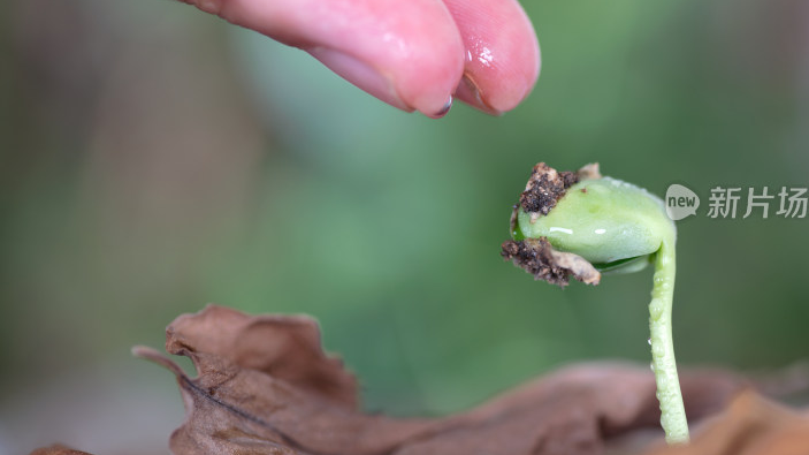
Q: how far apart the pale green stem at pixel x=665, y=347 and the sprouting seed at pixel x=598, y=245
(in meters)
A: 0.013 meters.
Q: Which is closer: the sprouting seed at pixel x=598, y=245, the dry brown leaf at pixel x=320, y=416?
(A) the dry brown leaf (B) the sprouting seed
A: B
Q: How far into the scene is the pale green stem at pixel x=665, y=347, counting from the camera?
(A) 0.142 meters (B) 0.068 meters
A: A
